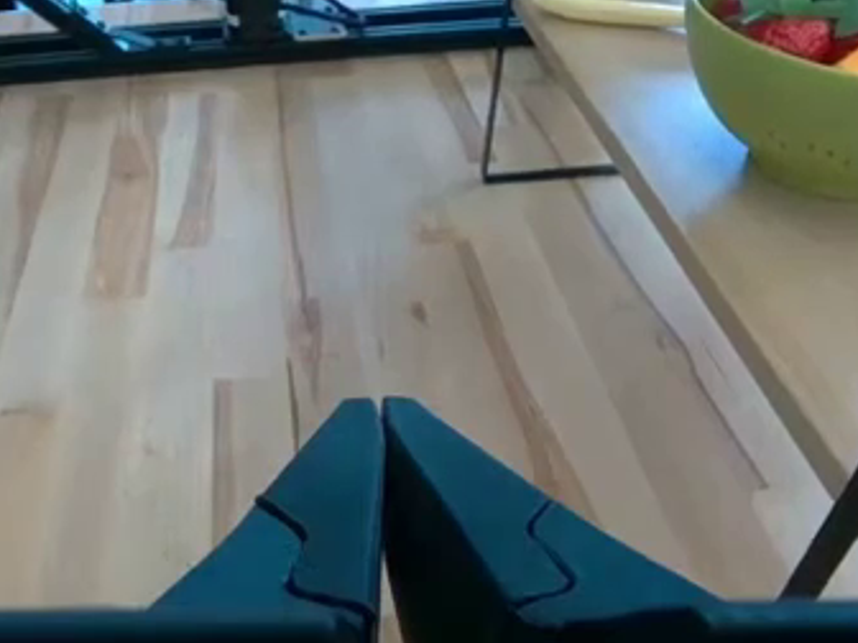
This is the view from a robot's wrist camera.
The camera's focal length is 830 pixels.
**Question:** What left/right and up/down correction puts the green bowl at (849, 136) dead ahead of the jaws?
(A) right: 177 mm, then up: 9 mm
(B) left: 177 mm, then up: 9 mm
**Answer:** A

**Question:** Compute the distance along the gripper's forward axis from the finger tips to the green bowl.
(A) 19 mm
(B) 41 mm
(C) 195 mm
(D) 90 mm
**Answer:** C

